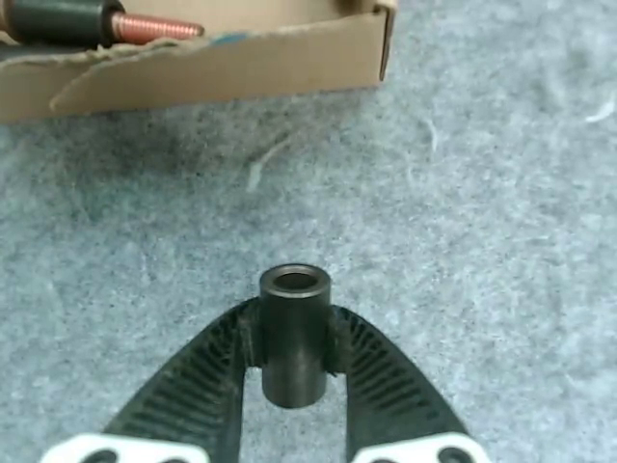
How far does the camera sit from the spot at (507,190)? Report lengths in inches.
5.8 in

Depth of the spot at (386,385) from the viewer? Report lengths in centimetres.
9.4 cm

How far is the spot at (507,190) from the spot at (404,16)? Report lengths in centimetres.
7.0 cm

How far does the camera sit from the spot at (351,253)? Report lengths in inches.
6.0 in

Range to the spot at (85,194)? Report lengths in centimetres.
16.4 cm

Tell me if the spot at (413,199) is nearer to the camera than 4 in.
no

